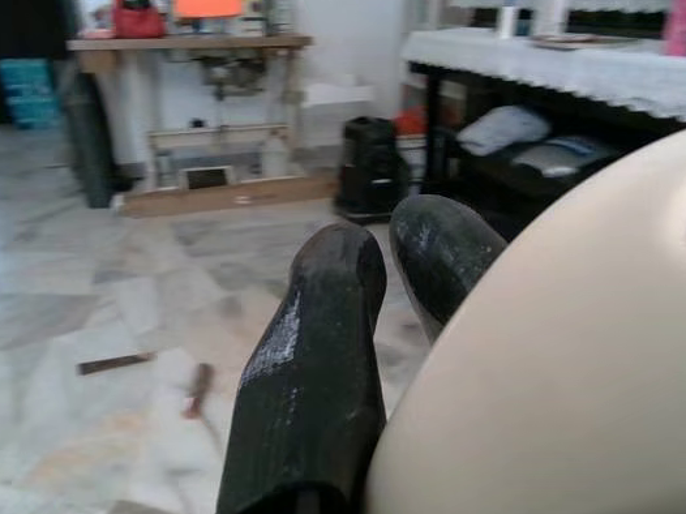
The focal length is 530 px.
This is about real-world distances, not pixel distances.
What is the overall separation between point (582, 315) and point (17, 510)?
117.1 centimetres

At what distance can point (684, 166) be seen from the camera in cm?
8.1

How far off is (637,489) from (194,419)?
46.69 inches

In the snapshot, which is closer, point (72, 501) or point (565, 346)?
point (565, 346)

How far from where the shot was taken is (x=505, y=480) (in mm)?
73

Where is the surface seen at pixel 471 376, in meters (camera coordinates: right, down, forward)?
(0.020, 0.018, 0.081)

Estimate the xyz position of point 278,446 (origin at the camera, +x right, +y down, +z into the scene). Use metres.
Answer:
(-0.011, 0.033, 0.091)

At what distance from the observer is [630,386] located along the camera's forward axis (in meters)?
0.065

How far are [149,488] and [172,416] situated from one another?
185 millimetres

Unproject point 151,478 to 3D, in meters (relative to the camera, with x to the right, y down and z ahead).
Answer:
(-0.367, 0.425, 1.012)

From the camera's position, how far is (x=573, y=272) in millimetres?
76

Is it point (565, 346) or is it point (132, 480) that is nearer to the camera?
point (565, 346)

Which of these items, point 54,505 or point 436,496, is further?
point 54,505

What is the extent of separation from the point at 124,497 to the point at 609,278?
1096 mm

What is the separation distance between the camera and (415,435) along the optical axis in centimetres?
8.6

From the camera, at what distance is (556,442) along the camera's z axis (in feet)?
0.227

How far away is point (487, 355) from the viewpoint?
0.263 feet

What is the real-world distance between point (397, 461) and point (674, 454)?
0.040 metres

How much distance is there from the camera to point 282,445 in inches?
3.61

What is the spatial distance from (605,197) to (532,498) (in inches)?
1.81

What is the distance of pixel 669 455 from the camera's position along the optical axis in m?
0.062
